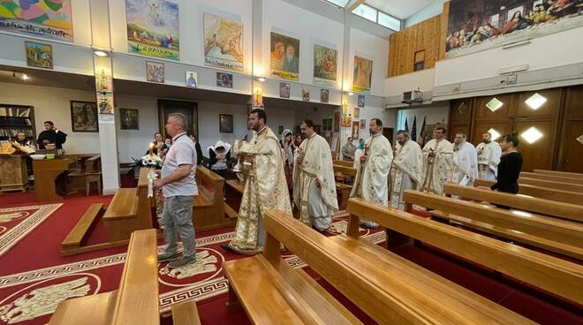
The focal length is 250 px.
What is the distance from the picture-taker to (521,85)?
346 inches

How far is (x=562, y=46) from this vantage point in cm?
798

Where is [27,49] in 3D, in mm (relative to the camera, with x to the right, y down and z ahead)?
(-5959, -2565, 5711)

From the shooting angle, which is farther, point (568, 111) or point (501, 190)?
point (568, 111)

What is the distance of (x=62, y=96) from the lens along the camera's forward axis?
8.77 m

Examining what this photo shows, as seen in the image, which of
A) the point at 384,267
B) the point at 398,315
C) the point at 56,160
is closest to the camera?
the point at 398,315

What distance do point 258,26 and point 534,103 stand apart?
10.0 metres

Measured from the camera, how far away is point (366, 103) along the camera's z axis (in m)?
12.7

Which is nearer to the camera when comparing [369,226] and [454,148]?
[369,226]

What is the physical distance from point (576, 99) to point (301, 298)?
11174 mm

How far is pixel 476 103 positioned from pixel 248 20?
938 centimetres

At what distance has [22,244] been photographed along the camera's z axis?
3.38m

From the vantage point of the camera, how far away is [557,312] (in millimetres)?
1826

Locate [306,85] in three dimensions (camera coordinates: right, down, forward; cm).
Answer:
(61, -322, 1054)

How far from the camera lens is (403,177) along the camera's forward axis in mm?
4949

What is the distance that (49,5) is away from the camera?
5.93 meters

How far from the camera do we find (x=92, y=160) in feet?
21.9

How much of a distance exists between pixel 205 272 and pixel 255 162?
1361mm

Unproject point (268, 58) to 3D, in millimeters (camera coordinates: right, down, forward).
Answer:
(-850, -3918, 9539)

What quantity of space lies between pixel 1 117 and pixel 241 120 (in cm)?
799

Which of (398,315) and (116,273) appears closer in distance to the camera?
(398,315)

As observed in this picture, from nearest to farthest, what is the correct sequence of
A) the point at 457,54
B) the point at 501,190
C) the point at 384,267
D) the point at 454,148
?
the point at 384,267 → the point at 501,190 → the point at 454,148 → the point at 457,54

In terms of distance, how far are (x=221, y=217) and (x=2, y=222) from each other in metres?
3.63
